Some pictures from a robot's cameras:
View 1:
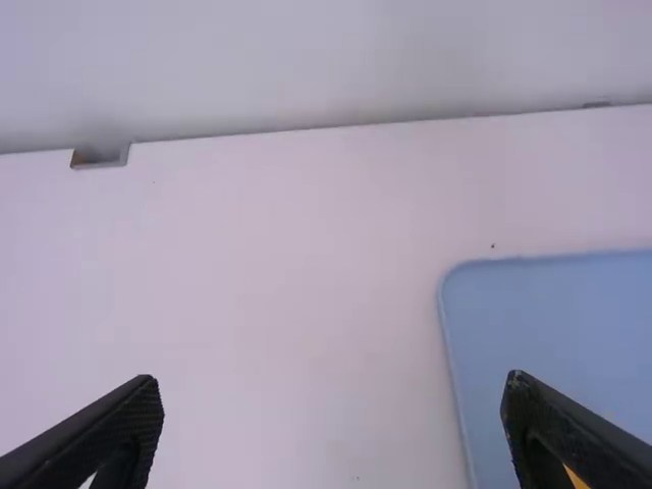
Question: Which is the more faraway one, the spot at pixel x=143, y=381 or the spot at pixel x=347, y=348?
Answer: The spot at pixel x=347, y=348

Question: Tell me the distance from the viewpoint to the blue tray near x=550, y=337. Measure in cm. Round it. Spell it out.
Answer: Thirty-four centimetres

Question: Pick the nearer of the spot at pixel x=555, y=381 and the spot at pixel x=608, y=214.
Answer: The spot at pixel x=555, y=381

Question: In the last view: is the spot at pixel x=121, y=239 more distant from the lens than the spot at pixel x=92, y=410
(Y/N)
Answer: Y

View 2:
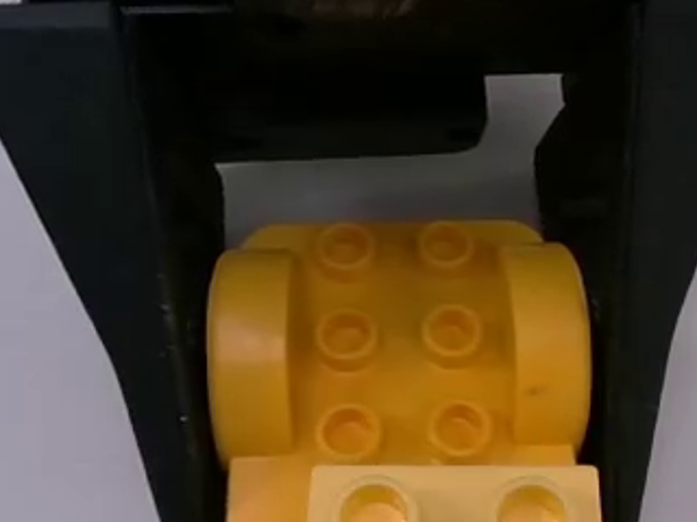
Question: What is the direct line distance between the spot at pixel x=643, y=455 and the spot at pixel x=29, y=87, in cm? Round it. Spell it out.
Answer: Ten centimetres

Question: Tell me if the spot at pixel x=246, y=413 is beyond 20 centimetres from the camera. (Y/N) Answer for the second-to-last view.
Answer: Y

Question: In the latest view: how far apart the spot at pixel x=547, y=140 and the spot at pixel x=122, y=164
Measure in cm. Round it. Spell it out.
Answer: Eight centimetres

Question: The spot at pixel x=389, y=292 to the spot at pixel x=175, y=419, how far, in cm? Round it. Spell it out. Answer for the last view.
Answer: Four centimetres

